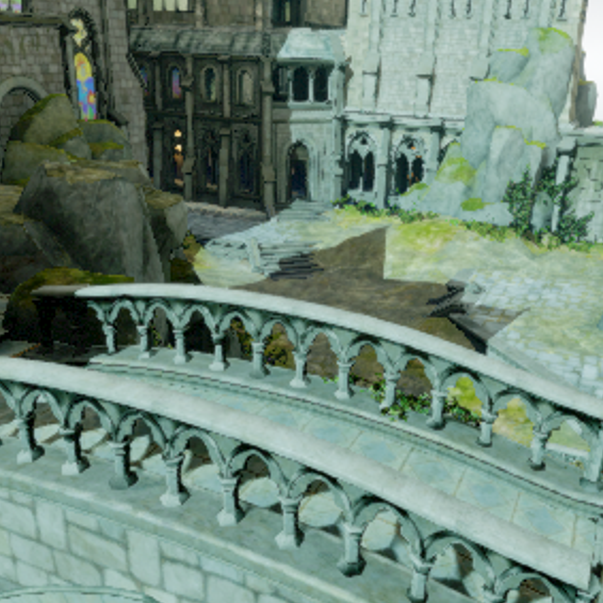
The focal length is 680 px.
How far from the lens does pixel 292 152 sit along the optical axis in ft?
146

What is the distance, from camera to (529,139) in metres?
38.4

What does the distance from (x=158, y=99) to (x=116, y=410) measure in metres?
41.8

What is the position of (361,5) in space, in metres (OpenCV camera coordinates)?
(3.71, -17.61, 42.48)

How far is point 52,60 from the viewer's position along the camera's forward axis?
3410 centimetres

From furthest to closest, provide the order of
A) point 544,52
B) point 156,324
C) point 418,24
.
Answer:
point 418,24 → point 544,52 → point 156,324

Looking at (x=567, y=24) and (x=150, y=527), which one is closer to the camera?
(x=150, y=527)

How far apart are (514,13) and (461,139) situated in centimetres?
713

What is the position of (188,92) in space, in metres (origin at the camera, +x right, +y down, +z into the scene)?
(-6.96, -12.94, 44.41)

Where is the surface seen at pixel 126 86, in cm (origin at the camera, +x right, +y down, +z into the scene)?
(-955, -1175, 3929)

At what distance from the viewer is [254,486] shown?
25.8ft

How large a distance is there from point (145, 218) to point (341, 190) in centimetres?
2816

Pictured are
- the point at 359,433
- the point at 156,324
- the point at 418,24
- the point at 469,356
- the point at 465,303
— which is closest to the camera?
the point at 469,356

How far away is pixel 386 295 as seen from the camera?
33.3m

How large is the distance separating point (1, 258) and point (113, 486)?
9943mm

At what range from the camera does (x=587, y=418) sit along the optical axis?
8068 millimetres

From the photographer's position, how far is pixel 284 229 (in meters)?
41.5

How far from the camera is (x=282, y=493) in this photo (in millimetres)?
6458

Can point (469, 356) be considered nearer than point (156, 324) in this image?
Yes

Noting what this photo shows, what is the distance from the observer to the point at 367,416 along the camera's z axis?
9.05m

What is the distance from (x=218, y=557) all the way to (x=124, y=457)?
1508 millimetres

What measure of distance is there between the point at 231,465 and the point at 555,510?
14.2ft

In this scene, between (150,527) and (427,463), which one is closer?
(150,527)
